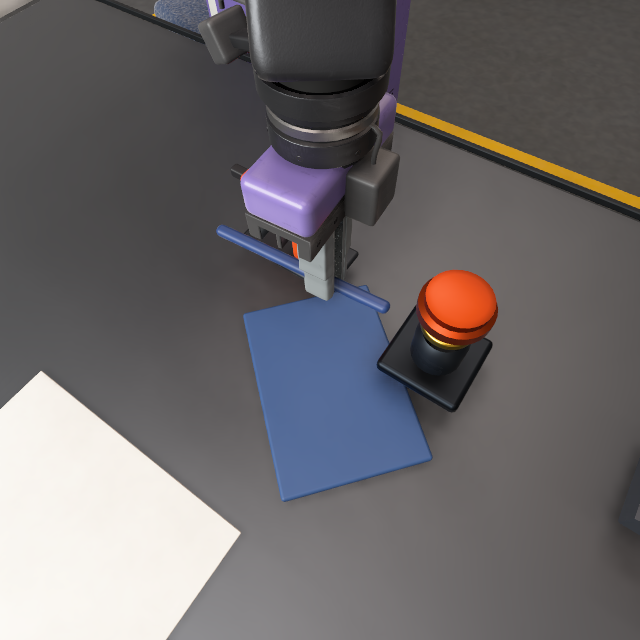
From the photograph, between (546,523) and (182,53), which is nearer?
(546,523)

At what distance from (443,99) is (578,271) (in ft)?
5.612

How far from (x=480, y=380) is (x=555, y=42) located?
2.485m

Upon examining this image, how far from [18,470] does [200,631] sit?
1.028 ft

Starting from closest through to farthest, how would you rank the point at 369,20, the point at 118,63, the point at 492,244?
1. the point at 369,20
2. the point at 492,244
3. the point at 118,63

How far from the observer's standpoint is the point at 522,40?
2351 mm

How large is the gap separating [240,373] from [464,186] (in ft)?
1.720

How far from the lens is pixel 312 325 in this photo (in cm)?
67.4

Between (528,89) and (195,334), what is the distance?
218.9 cm

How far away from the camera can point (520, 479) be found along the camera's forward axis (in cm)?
57.0

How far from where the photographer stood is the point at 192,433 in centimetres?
61.0

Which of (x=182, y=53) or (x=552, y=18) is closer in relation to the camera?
(x=182, y=53)

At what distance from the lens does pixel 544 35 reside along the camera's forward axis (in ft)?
7.769

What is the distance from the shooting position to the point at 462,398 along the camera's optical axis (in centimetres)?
58.0

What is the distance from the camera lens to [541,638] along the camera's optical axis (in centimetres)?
48.9

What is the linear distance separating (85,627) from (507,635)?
0.465 meters

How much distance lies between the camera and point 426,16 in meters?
2.488

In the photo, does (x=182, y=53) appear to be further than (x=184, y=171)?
Yes

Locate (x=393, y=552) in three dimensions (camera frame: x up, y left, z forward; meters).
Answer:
(-0.275, -0.087, 0.534)

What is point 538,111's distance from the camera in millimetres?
2068

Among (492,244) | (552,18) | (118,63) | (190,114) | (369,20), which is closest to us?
(369,20)

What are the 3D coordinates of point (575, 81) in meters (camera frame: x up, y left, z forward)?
(1.146, -1.228, 2.170)

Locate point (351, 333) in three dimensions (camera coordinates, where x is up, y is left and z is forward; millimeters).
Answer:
(-20, -46, 666)
